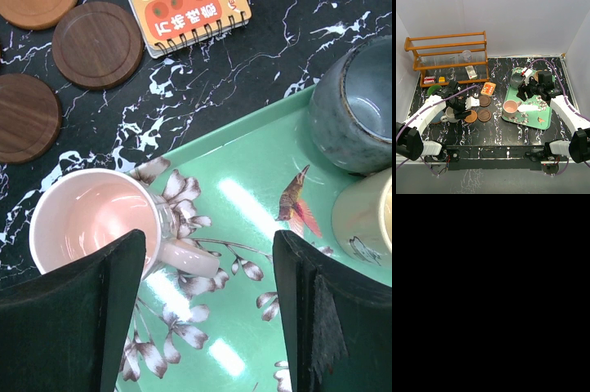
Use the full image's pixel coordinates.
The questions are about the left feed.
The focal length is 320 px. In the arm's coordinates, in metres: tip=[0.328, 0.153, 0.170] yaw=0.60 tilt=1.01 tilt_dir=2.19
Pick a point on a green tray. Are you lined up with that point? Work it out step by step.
Green tray: pixel (233, 197)
Where the gripper would land if lowered straight down: (218, 238)
Offset right in the picture ≈ 0.015 m
Offset up in the picture ≈ 0.038 m
Picture right, in the arm's axes = (cos(yaw), sin(yaw)) = (cos(0.60), sin(0.60)) = (0.825, 0.565)
Picture up, in the arm's axes = (-sin(yaw), cos(yaw)) = (-0.565, 0.825)
Move = offset right × picture right + offset up × picture up = 0.015 × (0.825, 0.565) + 0.038 × (-0.565, 0.825) = (-0.009, 0.040) m
New position = tip + move = (0.328, 0.153) + (-0.009, 0.040) = (0.319, 0.193) m
Distance to move = √((-0.009)² + 0.040²) = 0.041 m
Lined up (within 0.02 m)? 0.041 ≥ 0.02, so no
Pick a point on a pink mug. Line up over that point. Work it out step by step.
Pink mug: pixel (95, 221)
Where the gripper would land if lowered straight down: (218, 238)
Offset right in the picture ≈ -0.109 m
Offset up in the picture ≈ 0.015 m
Picture right, in the arm's axes = (cos(yaw), sin(yaw)) = (cos(0.60), sin(0.60)) = (0.825, 0.565)
Picture up, in the arm's axes = (-sin(yaw), cos(yaw)) = (-0.565, 0.825)
Move = offset right × picture right + offset up × picture up = -0.109 × (0.825, 0.565) + 0.015 × (-0.565, 0.825) = (-0.098, -0.049) m
New position = tip + move = (0.328, 0.153) + (-0.098, -0.049) = (0.230, 0.104) m
Distance to move = √((-0.098)² + (-0.049)²) = 0.110 m
Lined up already (within 0.02 m)? 0.110 ≥ 0.02, so no
